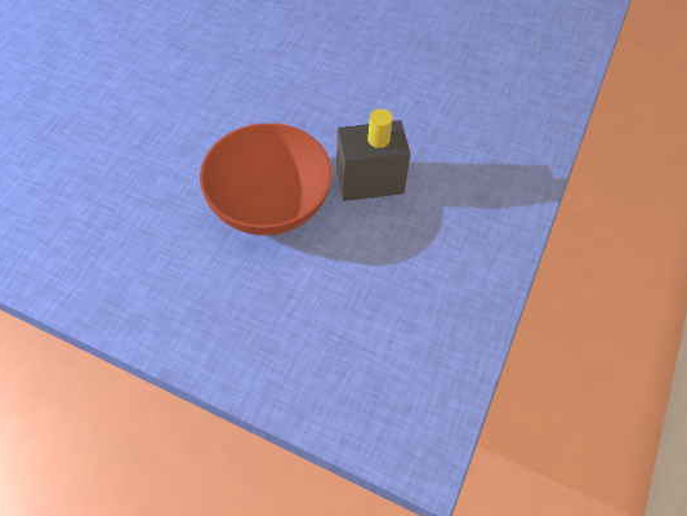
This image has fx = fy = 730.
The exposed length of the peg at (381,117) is 0.034 metres.
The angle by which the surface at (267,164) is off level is 40 degrees.
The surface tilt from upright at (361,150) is 90 degrees.
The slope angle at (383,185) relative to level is 90 degrees.
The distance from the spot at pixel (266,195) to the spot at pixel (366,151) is 0.125 metres.
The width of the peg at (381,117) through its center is 0.022 metres.
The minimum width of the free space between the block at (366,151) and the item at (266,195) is 0.012 metres.
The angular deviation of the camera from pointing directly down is 31 degrees.
